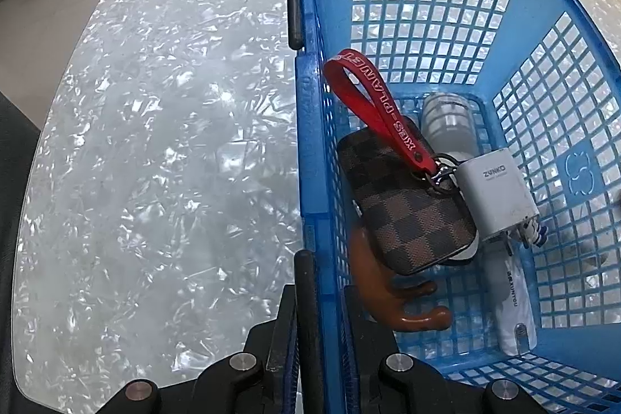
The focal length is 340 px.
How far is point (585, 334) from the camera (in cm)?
16.7
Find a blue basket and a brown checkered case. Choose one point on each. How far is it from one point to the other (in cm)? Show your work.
Blue basket: pixel (486, 27), depth ≈ 21.7 cm
Brown checkered case: pixel (417, 224), depth ≈ 21.4 cm
Difference across the image ≈ 16.2 cm
Depth difference = 21.7 - 21.4 = 0.3 cm
Straight-line distance = √(difference across the image² + depth difference²) = √(16.2² + 0.3²) = 16.2 cm
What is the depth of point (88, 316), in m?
0.226
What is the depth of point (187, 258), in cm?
24.2
